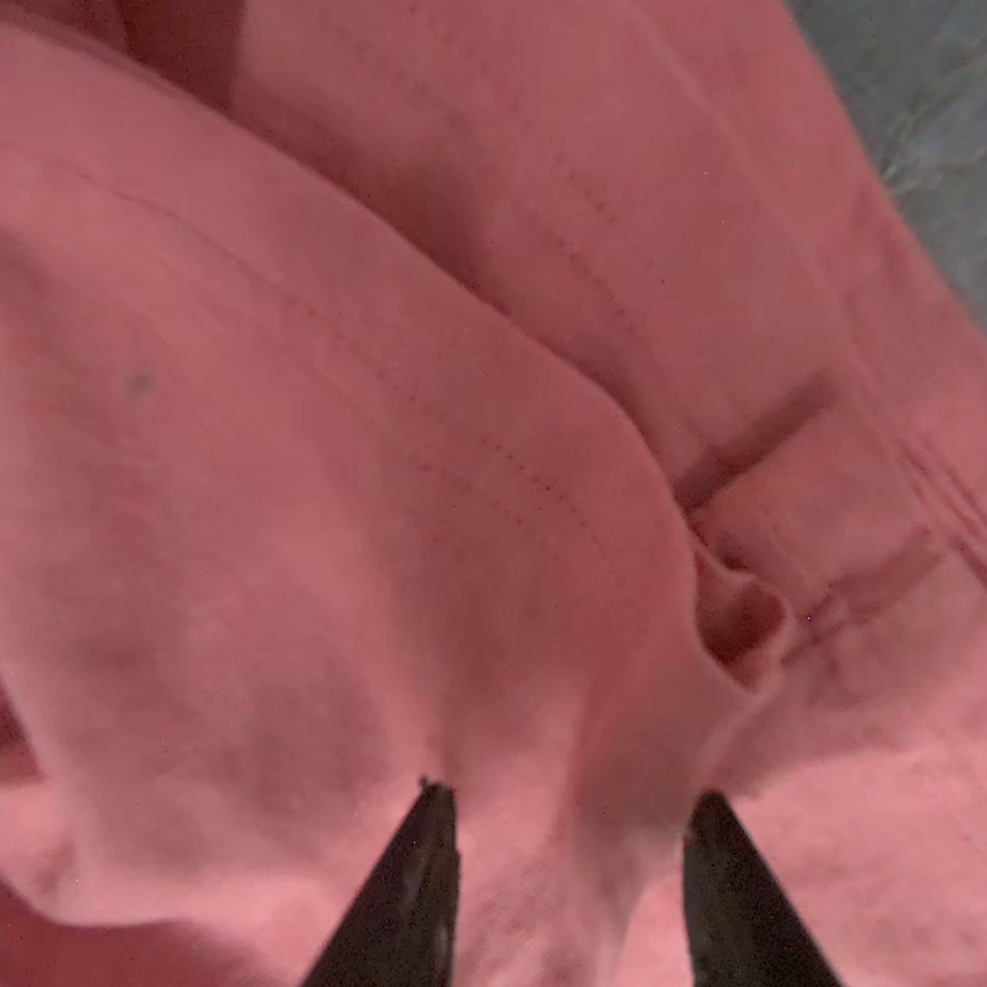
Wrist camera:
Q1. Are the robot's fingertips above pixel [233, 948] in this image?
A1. Yes.

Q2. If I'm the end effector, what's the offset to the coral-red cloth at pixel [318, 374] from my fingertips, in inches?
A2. Left 1.2 inches, up 2.1 inches, forward 0.7 inches.

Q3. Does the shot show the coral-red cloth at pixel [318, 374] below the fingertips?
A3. No.

